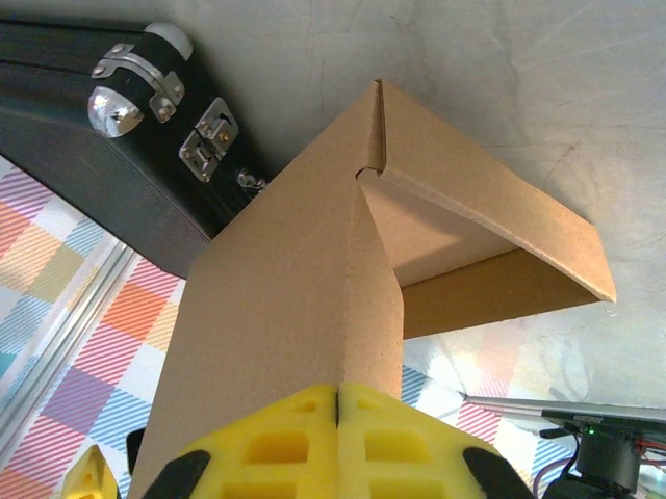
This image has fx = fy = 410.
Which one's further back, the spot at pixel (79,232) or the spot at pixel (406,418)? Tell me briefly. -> The spot at pixel (79,232) is further.
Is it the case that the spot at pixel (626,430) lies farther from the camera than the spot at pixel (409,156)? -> yes
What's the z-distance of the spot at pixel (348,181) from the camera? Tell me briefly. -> Looks like 13 cm.
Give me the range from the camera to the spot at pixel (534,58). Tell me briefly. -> 14 cm.
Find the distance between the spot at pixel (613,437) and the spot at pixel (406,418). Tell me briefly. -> roughly 56 cm
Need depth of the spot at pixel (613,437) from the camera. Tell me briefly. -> Somewhere near 49 cm.
